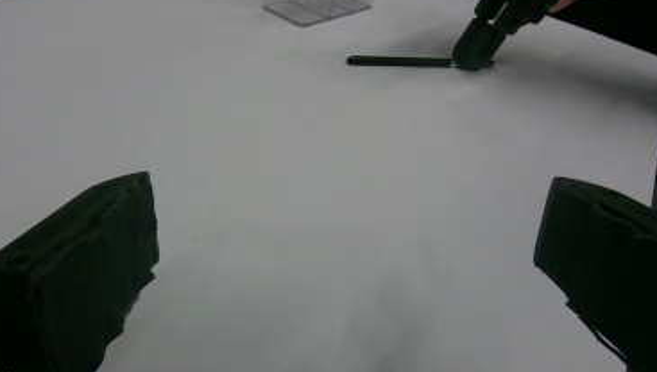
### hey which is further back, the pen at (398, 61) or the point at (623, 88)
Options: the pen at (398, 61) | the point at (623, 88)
the point at (623, 88)

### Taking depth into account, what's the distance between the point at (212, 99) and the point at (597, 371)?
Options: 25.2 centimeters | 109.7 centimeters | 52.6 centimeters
25.2 centimeters

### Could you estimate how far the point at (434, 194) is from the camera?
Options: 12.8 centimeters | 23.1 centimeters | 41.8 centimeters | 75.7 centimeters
23.1 centimeters

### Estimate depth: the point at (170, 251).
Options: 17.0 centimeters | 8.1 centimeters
17.0 centimeters

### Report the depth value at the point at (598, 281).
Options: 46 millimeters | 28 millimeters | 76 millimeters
76 millimeters

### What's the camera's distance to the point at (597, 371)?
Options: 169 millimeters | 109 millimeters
169 millimeters

